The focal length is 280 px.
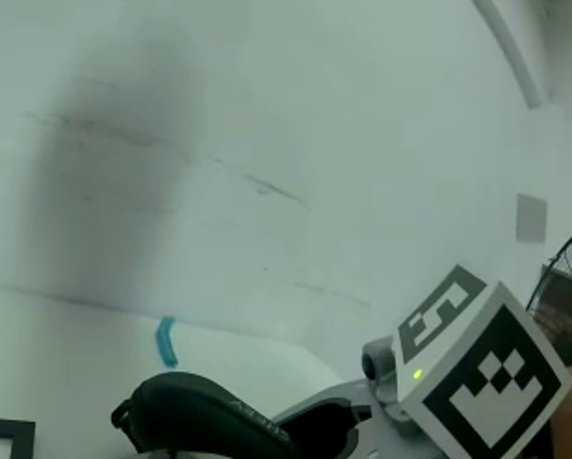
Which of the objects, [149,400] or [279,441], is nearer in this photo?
[149,400]

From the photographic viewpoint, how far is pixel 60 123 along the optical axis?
321 mm

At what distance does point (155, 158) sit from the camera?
1.327 ft

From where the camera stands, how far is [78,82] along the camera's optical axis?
0.332 meters

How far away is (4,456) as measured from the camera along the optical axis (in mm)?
70

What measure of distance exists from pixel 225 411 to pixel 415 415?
101 millimetres

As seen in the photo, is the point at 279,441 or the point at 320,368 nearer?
the point at 279,441

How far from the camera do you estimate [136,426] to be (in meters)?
0.121

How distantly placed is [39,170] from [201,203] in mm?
253

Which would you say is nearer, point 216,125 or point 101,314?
point 101,314

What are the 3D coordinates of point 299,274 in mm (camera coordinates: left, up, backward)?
(-29, -87, -585)

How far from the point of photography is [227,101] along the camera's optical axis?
18.22 inches

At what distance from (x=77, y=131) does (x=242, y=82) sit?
0.888 feet

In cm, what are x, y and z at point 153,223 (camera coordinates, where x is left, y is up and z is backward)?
(19.8, 1.7, -40.9)

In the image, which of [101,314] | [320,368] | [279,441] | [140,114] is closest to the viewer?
[279,441]

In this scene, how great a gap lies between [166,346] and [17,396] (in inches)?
8.21

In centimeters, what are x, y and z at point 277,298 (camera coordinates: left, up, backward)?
(1.2, -13.3, -56.2)

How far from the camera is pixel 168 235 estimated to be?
42.4 cm

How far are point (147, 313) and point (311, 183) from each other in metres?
0.383

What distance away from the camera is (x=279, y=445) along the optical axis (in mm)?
148

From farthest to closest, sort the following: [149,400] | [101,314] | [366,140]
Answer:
1. [366,140]
2. [101,314]
3. [149,400]

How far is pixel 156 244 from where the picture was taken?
415 millimetres

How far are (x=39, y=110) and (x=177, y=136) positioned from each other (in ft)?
0.674
